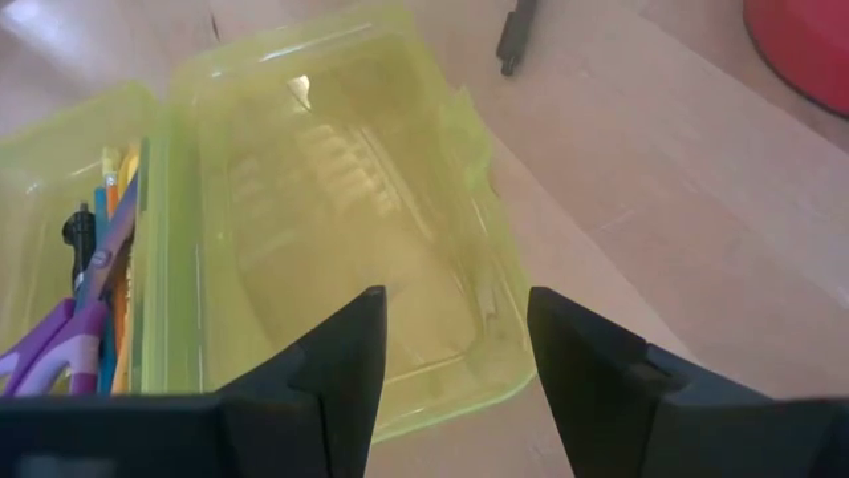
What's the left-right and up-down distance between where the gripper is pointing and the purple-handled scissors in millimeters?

Left 173 mm; down 55 mm.

